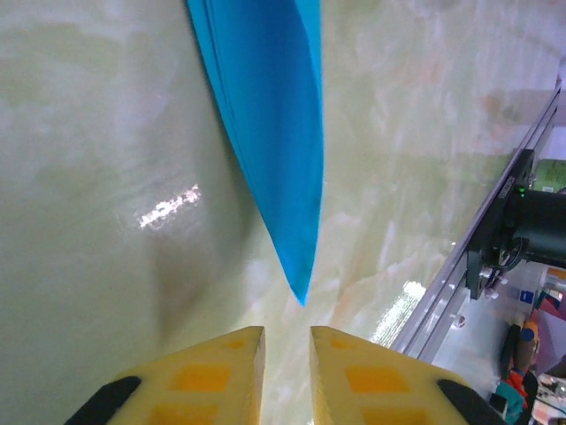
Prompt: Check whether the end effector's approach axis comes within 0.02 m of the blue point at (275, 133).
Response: no

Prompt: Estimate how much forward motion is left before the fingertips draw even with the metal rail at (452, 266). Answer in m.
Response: approx. 0.149 m

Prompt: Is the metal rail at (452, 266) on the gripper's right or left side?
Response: right

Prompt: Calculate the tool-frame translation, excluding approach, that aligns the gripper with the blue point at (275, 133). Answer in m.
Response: 0.003 m to the left; 0.048 m up

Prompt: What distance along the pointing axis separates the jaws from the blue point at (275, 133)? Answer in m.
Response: approx. 0.013 m

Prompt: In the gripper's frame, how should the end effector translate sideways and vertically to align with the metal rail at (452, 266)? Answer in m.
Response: 0.128 m to the right; 0.096 m down

